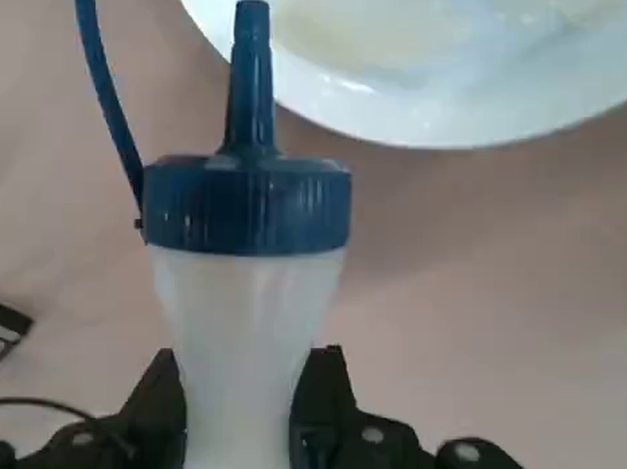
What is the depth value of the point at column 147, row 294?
About 32.8 cm from the camera.
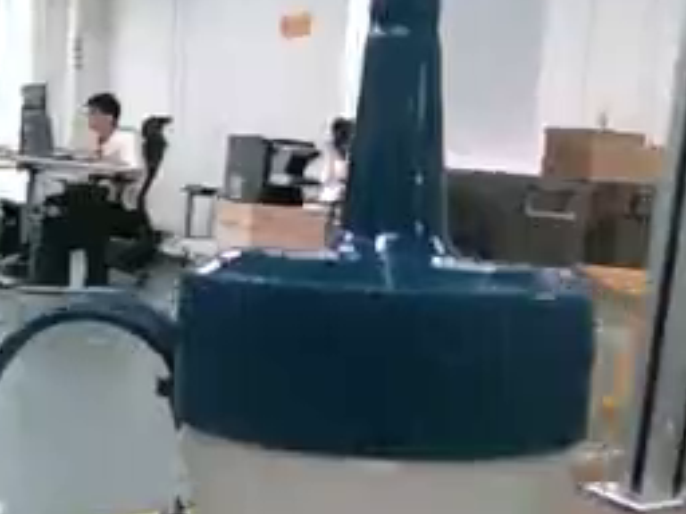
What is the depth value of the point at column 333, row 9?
About 600.3 cm from the camera.
